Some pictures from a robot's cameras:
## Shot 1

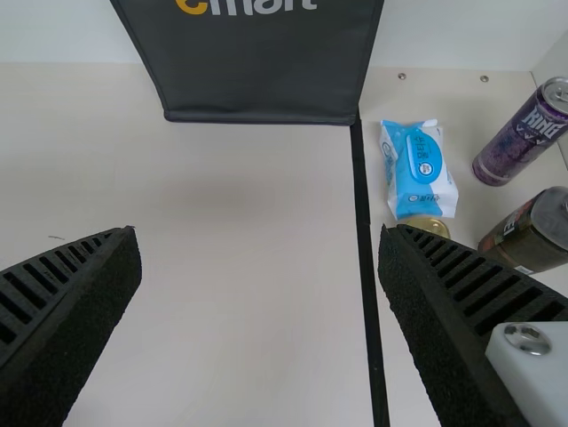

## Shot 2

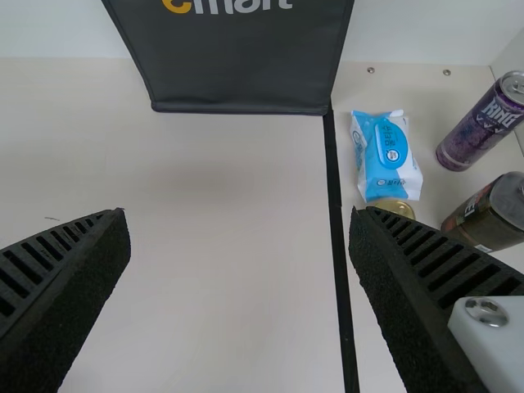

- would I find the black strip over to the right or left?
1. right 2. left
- 1
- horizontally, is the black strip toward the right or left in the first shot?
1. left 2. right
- 2
